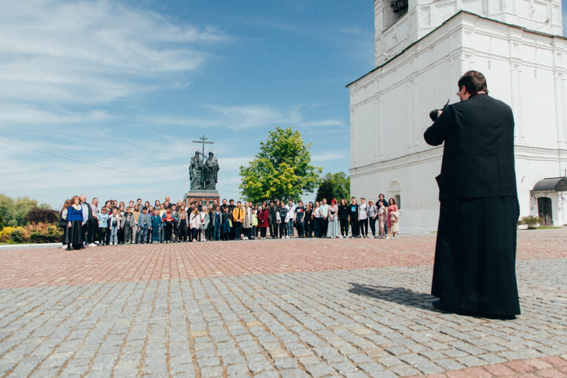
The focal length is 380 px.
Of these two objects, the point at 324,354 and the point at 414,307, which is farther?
the point at 414,307

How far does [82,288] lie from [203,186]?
22.0m

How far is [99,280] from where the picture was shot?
6.03 meters

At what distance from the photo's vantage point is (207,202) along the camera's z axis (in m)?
23.8

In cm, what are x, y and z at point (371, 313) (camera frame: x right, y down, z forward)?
(85, 120, 369)

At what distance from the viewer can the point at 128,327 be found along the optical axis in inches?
133

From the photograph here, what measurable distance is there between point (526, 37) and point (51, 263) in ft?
104

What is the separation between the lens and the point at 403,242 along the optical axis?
13.9 meters

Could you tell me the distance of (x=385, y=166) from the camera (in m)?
31.9

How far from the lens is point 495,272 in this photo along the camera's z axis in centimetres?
348

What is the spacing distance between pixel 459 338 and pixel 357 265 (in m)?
4.39

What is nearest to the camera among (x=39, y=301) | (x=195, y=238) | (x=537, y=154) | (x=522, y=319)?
(x=522, y=319)

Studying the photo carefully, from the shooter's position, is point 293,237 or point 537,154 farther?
point 537,154

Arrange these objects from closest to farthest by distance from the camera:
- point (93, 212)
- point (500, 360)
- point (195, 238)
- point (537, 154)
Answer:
point (500, 360)
point (93, 212)
point (195, 238)
point (537, 154)

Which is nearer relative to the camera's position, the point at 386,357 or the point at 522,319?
the point at 386,357

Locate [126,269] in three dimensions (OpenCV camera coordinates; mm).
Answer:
(-3064, 1567, 7496)

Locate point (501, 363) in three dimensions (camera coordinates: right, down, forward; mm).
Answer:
(1400, 1124, 2467)

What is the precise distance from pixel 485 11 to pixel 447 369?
108ft

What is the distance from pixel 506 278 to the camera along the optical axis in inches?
136

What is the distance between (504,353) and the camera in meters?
2.64

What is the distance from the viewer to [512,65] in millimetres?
26531

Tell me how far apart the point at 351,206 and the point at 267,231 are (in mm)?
16727

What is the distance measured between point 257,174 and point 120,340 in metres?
38.8
